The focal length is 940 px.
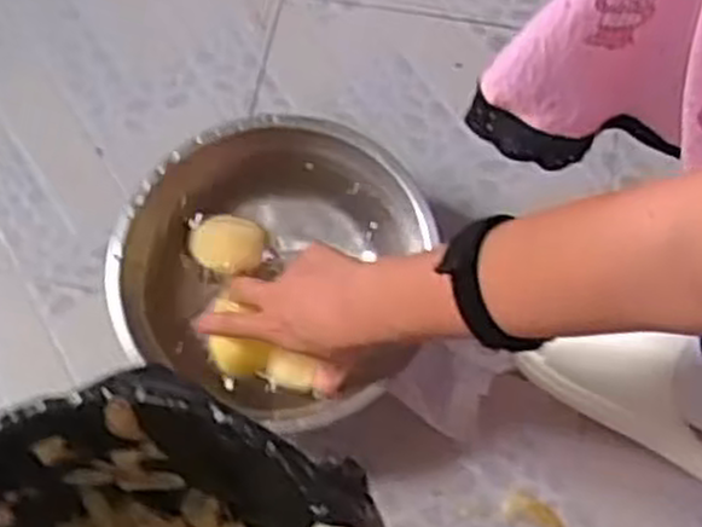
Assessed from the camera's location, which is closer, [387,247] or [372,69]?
[387,247]

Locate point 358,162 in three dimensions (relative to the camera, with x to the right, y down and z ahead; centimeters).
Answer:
(0.5, -7.5, 69.8)

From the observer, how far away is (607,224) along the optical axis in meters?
0.393

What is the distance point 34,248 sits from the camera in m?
0.746

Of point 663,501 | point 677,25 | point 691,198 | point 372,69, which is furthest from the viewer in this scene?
point 372,69

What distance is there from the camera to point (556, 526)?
66.5 cm

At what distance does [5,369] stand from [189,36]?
1.063 ft

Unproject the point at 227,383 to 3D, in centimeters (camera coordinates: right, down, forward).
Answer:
(-9.1, 8.9, 68.7)

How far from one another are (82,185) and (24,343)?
139 mm

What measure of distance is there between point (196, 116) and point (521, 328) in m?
0.418

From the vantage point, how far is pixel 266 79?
79.5cm

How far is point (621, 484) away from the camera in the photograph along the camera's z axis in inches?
26.44

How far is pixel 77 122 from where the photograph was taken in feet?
2.578

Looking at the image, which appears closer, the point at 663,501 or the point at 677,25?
the point at 677,25

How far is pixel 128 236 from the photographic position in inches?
26.64

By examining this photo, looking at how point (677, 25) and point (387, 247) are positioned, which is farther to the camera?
point (387, 247)

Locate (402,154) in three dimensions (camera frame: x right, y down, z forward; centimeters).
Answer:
(4.3, -9.1, 78.2)

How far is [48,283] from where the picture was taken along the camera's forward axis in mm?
736

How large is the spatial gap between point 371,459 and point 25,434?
0.299 metres

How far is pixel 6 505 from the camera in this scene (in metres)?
0.487

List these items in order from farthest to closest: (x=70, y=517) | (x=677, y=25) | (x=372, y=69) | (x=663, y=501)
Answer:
(x=372, y=69) > (x=663, y=501) > (x=70, y=517) > (x=677, y=25)

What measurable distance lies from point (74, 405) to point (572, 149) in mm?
290

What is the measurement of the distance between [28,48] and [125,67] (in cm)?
8.6
